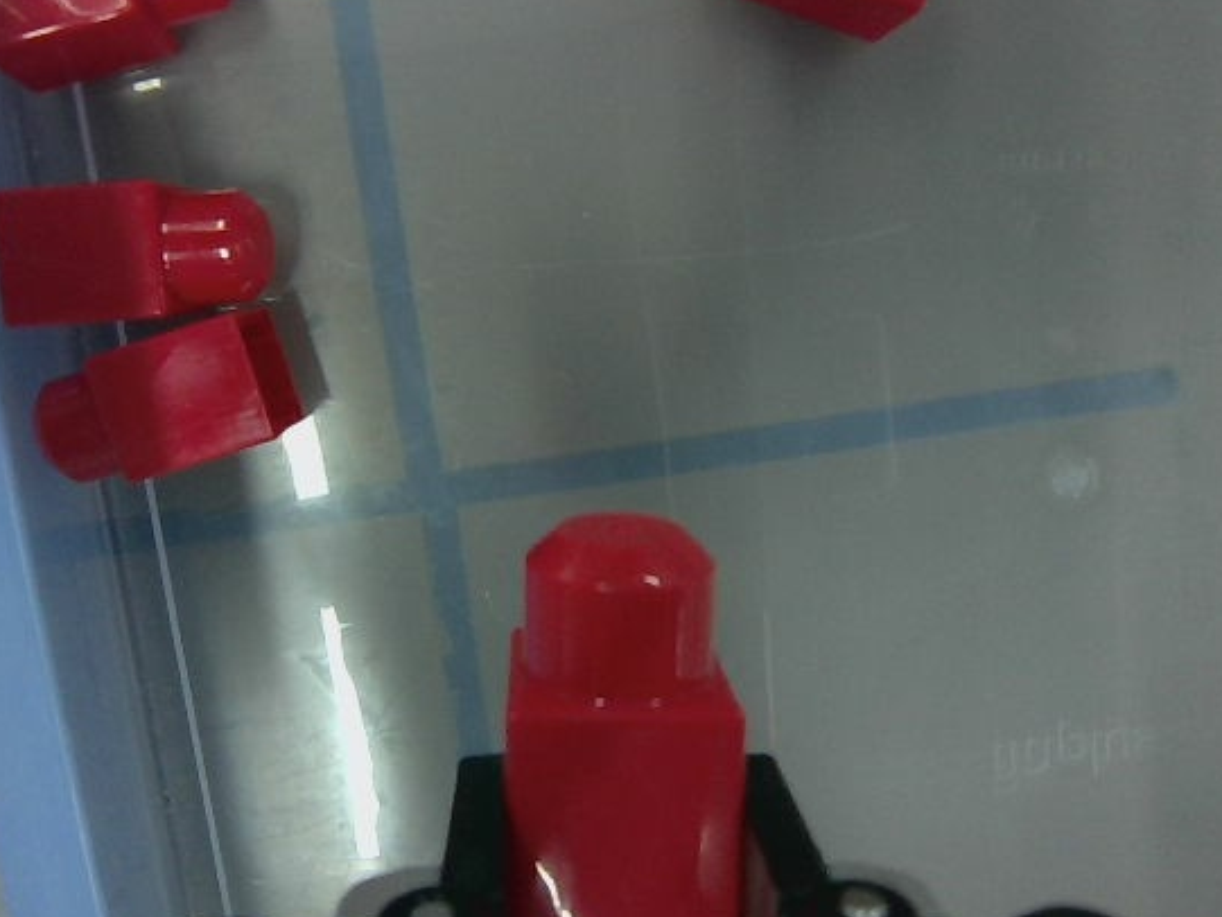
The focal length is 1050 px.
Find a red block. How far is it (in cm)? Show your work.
Position in the image: (626, 721)
Edge pixels: (507, 747), (742, 747)
Span in the image = 742 - 507 = 235 px
Actual span ≈ 3.1 cm
Distance from the camera = focal length × actual span / span in the image = 1050 × 3.1 / 235 = 13.9 cm
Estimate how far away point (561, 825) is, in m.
0.139
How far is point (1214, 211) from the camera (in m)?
0.280
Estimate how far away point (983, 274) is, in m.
0.281
